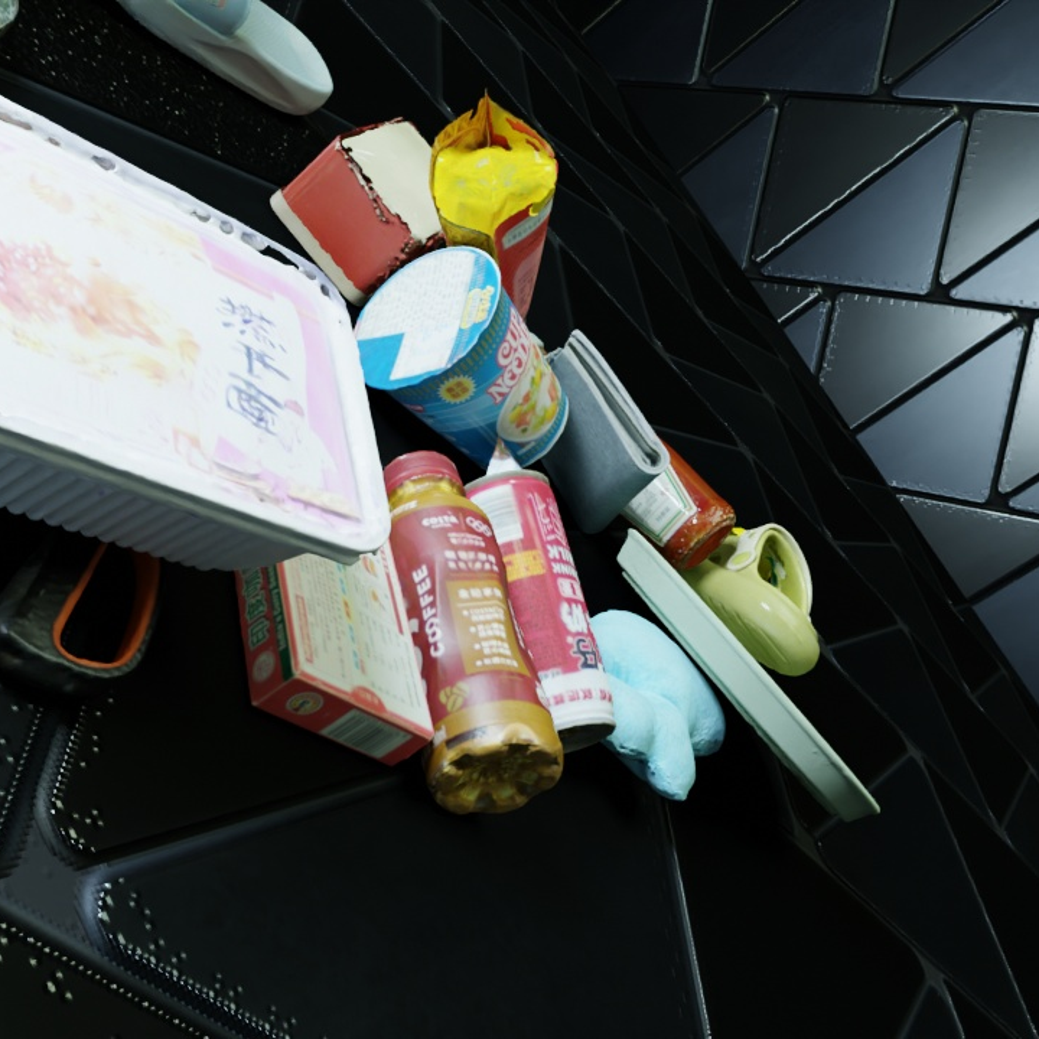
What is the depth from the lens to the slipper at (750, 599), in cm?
92.6
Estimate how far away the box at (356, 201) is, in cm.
84.8
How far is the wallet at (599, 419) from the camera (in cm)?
84.3
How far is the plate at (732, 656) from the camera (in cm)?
82.9
